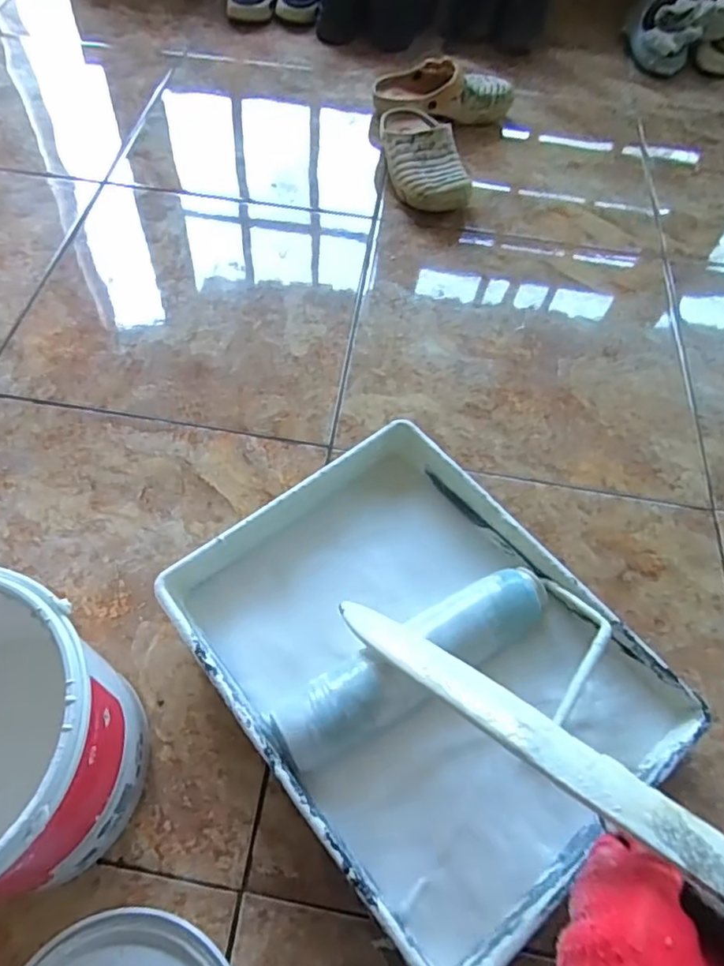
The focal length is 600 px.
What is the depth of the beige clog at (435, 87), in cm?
95.6
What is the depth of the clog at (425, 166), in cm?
87.6
